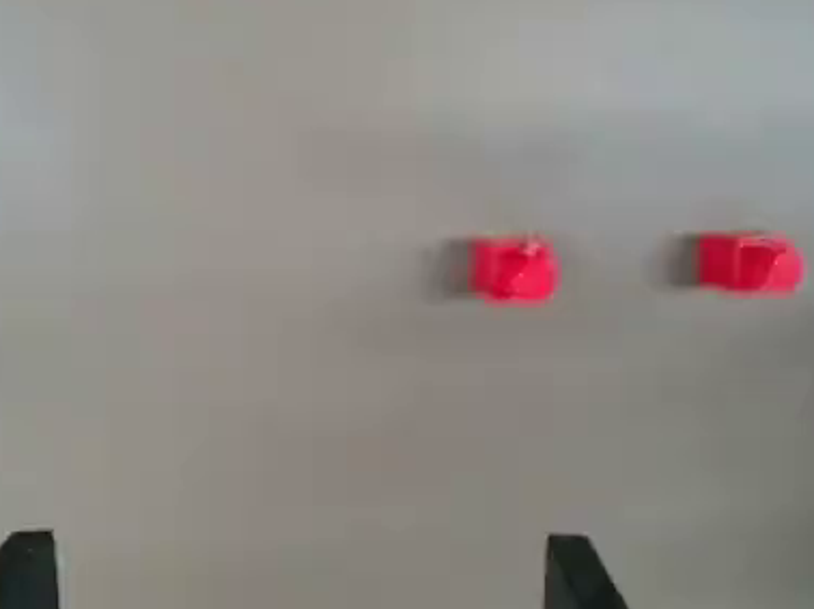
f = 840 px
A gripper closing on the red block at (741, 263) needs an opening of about 3 cm.
